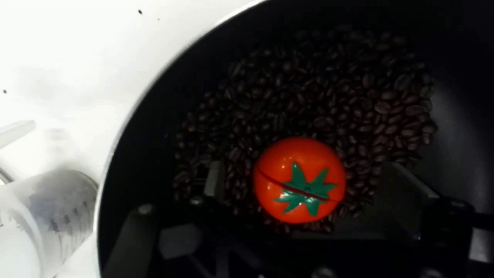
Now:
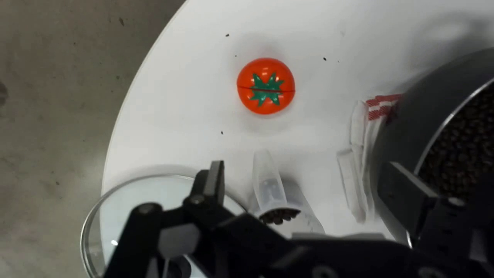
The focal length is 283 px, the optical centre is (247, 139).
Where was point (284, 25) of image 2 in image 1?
out of view
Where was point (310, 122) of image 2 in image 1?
[116, 95]
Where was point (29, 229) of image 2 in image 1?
out of view
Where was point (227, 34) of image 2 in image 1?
out of view
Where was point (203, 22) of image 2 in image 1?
out of view
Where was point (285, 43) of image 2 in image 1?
out of view
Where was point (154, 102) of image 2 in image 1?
out of view
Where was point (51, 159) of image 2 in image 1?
out of view
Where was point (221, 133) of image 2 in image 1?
[0, 87]
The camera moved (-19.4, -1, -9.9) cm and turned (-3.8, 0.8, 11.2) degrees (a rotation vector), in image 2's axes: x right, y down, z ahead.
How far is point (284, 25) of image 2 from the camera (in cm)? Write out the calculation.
Match in image 1: out of view, so can't triangulate
Depth by eye ≈ 30.1 cm
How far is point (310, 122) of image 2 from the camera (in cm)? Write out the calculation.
Match in image 1: (116, 95)
Lens distortion: small
With the camera's turn undone = (116, 95) rotated by (3.8, -0.8, -11.2) degrees = (102, 103)
Parallax in x = 102 - 310 = -208 px
Pixels from centre = 102 - 247 = -145 px
Depth = (focal length * move right - pixels from centre * move ahead) / parallax = (283 * (-19.4) - (-145) * (-9.9)) / (-208) = (-5490.2 - 1435.5) / (-208) = -6925.7 / (-208) = 33.3 cm
